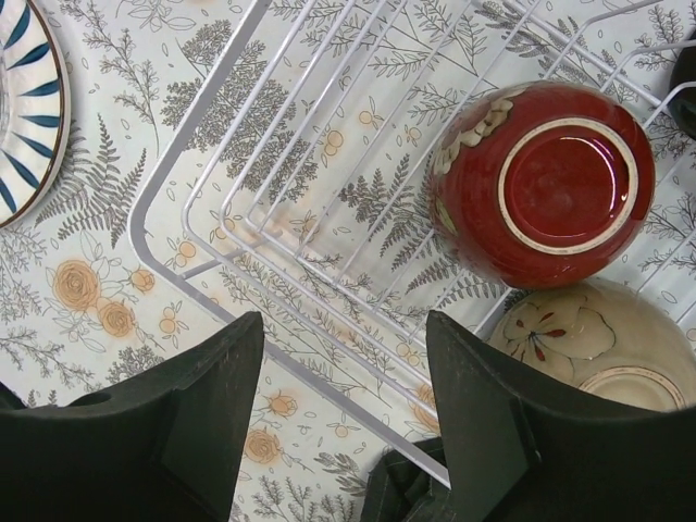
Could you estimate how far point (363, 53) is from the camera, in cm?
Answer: Somewhere near 27.4 cm.
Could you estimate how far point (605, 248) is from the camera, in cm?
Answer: Somewhere near 19.8 cm.
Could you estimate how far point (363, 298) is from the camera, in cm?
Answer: Somewhere near 29.5 cm.
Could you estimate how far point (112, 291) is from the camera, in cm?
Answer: Somewhere near 32.3 cm.
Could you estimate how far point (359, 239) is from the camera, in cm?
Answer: Somewhere near 29.0 cm.
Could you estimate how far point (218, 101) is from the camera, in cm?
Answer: Somewhere near 29.2 cm.
